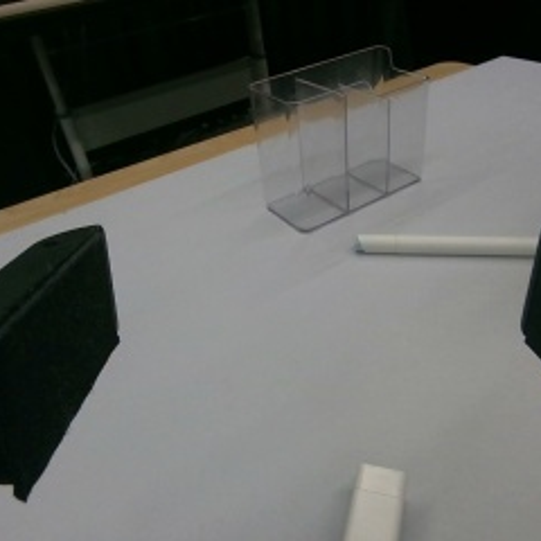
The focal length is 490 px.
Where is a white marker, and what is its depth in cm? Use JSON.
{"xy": [386, 488], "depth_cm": 19.0}
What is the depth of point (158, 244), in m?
0.389
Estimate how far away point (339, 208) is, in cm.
38.2
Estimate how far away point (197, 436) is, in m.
0.242
